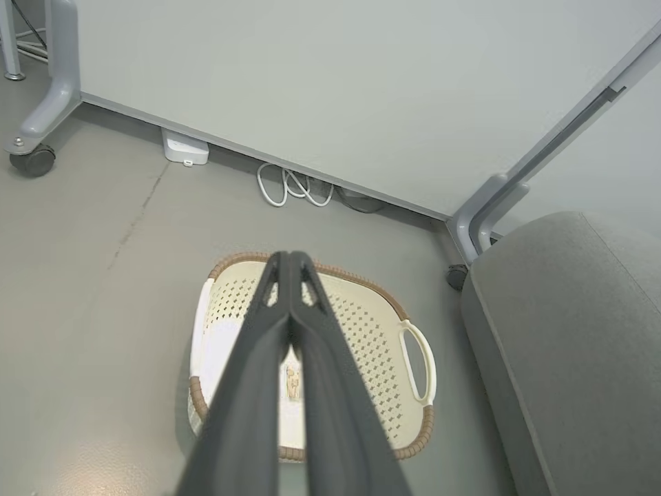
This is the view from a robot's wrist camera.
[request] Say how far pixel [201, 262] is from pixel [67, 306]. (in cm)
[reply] 20.8 cm
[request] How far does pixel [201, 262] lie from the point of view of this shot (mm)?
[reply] 577 mm
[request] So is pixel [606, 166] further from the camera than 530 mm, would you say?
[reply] yes
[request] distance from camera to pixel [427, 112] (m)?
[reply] 0.692 m
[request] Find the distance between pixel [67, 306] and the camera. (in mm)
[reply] 430 mm
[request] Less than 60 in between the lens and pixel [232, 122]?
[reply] yes
